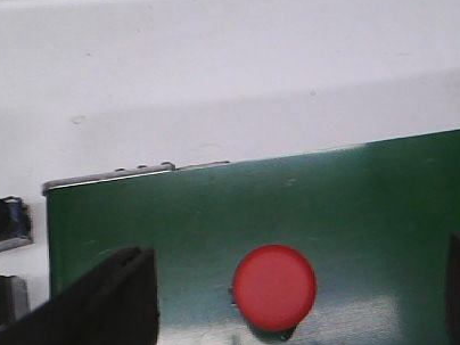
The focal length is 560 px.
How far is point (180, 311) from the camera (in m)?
0.317
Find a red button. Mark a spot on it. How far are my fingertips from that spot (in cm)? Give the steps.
Where the fingertips would meet: pixel (298, 313), depth ≈ 11.6 cm
Red button: pixel (274, 285), depth ≈ 26.5 cm
Forward = object depth - fingertip depth = 26.5 - 11.6 = 14.9 cm
Right of the fingertips ≈ -1.2 cm
Down from the fingertips ≈ 2.9 cm
Total distance = √(forward² + right² + down²) = √(14.9² + (-1.2)² + 2.9²) = 15.2 cm
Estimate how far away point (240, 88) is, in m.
0.438
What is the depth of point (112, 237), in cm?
32.7
